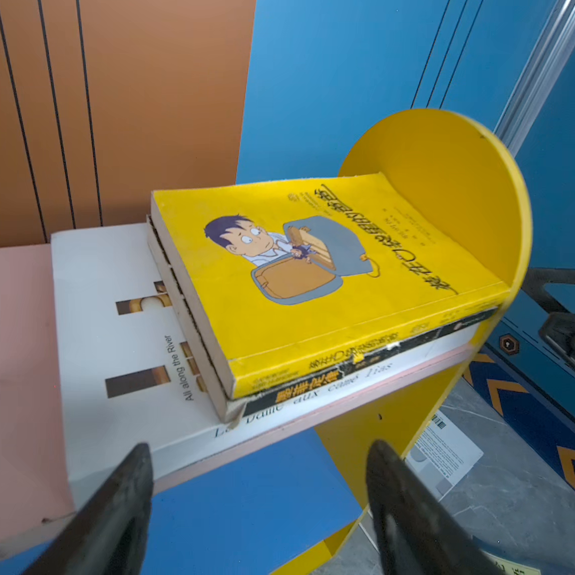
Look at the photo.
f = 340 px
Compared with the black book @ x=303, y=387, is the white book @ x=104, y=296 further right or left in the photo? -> left
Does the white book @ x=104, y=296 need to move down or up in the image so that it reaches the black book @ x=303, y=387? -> down
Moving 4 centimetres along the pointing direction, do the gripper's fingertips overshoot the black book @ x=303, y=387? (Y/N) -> N
